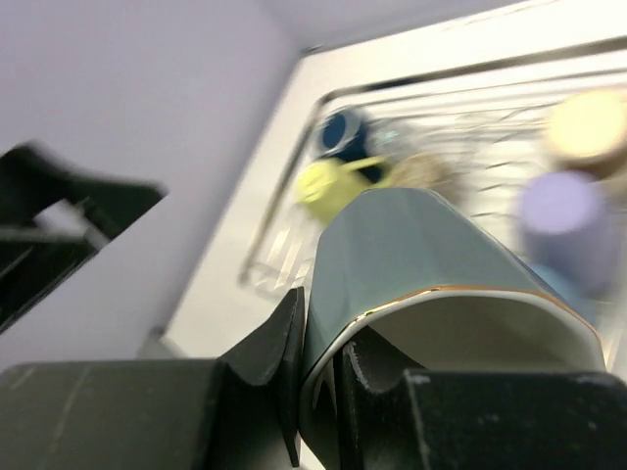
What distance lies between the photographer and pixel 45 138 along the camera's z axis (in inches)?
24.74

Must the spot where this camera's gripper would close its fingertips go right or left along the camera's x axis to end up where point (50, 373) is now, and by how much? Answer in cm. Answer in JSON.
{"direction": "left", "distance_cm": 2.3}

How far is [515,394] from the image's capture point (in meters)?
0.03

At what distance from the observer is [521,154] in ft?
1.46

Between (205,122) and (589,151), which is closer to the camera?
(589,151)

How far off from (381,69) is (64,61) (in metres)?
0.53

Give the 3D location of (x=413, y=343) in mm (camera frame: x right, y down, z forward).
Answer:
(36, 40, 151)

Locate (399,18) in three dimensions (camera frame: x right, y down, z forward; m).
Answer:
(0.148, -0.424, 0.725)

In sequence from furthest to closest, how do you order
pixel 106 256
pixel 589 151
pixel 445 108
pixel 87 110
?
pixel 106 256
pixel 87 110
pixel 445 108
pixel 589 151

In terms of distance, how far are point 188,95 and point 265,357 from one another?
0.80 meters

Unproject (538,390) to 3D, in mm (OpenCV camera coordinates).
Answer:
(18, 13, 32)

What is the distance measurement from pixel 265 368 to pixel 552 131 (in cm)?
33.4

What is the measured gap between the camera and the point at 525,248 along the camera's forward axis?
0.30 metres

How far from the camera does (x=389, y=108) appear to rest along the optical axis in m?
0.62

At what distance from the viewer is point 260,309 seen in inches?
24.68

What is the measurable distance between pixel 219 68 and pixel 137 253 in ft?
1.38

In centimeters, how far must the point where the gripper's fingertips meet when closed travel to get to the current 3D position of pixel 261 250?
54.8

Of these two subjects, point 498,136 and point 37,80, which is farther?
point 37,80

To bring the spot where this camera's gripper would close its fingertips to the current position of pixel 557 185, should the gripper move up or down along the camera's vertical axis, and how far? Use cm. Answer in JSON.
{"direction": "up", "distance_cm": 5.8}

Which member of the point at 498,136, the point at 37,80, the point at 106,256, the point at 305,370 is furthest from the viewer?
the point at 106,256

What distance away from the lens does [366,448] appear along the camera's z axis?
6.1 centimetres

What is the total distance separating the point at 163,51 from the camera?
2.386 feet

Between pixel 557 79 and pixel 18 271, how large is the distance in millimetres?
552

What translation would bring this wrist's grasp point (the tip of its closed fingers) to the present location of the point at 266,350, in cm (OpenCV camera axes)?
(-1.1, 0.7, -6.2)

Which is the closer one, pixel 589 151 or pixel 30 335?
pixel 589 151

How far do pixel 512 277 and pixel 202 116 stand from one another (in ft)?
2.64

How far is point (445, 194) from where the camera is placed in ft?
1.45
